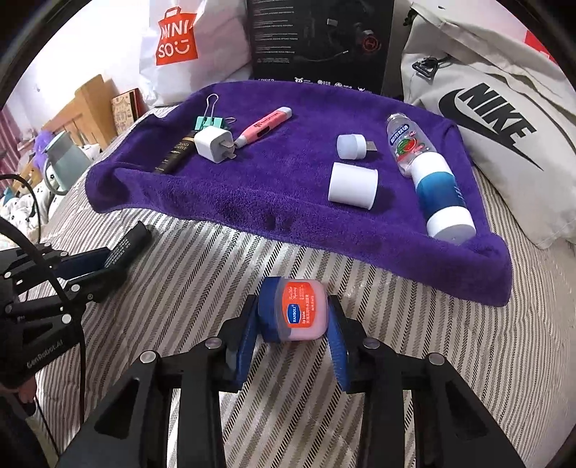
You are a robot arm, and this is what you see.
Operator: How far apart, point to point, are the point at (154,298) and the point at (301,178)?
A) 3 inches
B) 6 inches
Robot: B)
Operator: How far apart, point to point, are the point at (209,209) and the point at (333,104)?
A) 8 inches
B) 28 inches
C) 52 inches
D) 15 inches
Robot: A)
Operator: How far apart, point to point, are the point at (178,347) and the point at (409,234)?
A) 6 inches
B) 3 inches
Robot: A)
